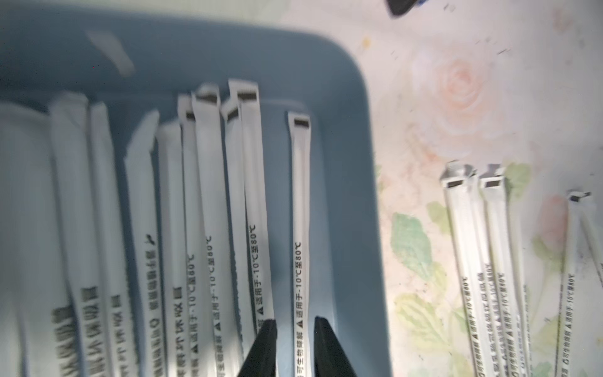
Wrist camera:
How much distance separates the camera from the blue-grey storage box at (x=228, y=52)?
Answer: About 9.3cm.
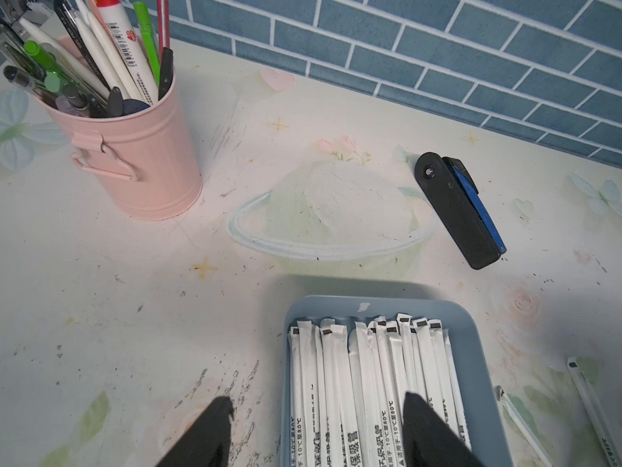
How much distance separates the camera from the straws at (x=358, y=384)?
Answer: About 23.0cm.
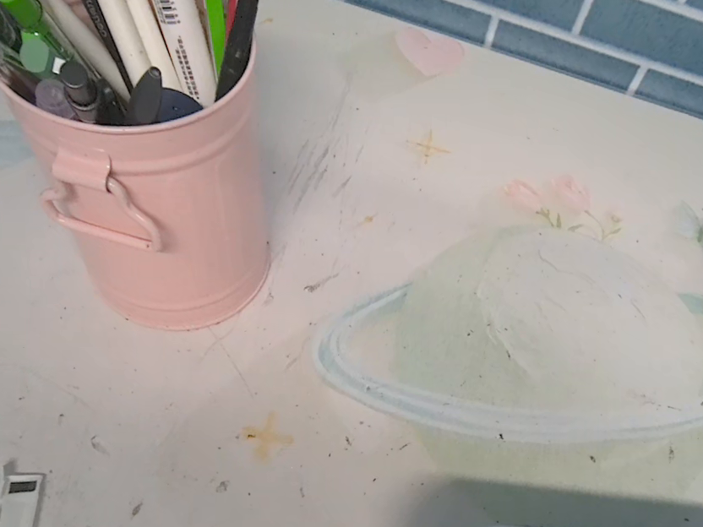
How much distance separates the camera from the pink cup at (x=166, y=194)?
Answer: About 23.6cm.
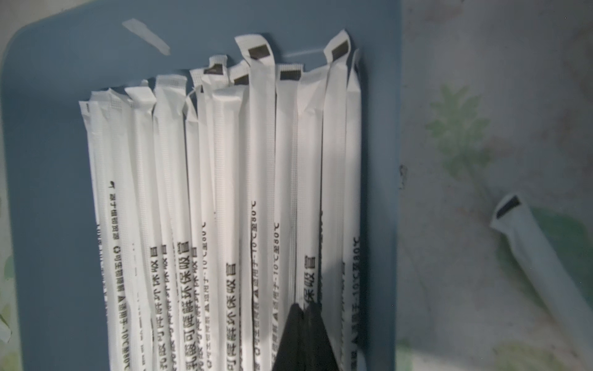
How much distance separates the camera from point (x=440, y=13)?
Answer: About 8.8cm.
